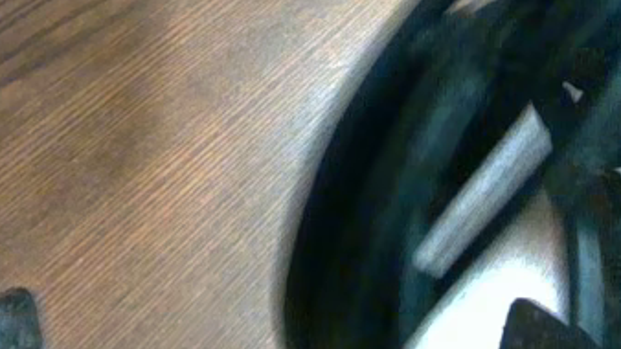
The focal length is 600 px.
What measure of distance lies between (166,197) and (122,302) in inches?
1.87

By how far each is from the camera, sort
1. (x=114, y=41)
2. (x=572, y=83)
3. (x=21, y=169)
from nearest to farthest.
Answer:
(x=572, y=83)
(x=21, y=169)
(x=114, y=41)

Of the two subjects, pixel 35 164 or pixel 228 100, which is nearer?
pixel 35 164

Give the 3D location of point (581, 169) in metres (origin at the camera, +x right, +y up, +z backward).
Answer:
(0.053, 0.001, -0.120)

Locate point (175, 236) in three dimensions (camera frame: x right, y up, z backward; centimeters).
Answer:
(-6.0, -2.7, -26.7)

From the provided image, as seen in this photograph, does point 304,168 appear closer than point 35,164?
No

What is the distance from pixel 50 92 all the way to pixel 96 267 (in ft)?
0.25

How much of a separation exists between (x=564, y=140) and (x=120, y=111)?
0.638ft

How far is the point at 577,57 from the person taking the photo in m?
0.12

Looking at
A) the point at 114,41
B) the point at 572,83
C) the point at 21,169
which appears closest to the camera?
the point at 572,83

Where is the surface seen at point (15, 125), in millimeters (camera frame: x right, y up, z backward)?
(-121, 20, -237)

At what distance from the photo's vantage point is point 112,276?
0.829ft

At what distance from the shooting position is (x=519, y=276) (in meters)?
0.37

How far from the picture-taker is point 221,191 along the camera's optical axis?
0.28 metres

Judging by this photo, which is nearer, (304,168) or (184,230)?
(184,230)

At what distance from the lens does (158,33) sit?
0.27m

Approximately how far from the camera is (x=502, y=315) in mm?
362

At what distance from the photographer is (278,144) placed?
0.971 ft

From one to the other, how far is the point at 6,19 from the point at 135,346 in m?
0.15

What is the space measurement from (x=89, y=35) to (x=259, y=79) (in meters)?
0.08

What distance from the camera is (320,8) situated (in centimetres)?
31.5

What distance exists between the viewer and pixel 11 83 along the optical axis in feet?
0.78

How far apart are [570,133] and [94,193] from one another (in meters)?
0.20
